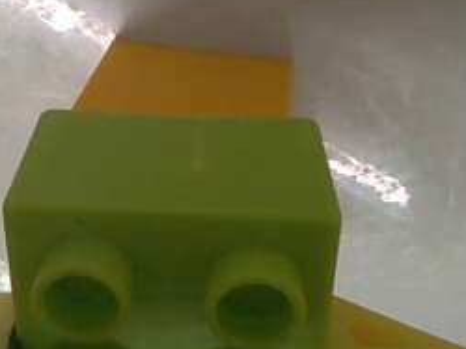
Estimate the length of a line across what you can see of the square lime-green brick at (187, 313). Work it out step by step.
Physical size ≈ 3.0 cm
Edges: (15, 313), (327, 313)
Size in the image = 327 − 15 = 312 px
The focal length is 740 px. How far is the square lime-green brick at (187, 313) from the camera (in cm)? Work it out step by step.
Distance from the camera = focal length × physical size / size in the image = 740 × 3.0 / 312 = 7.1 cm
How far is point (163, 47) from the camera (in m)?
0.126
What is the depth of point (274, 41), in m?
0.122
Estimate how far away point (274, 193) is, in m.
0.069
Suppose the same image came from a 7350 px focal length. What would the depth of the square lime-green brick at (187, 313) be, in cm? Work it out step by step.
Distance from the camera = focal length × physical size / size in the image = 7350 × 3.0 / 312 = 70.7 cm
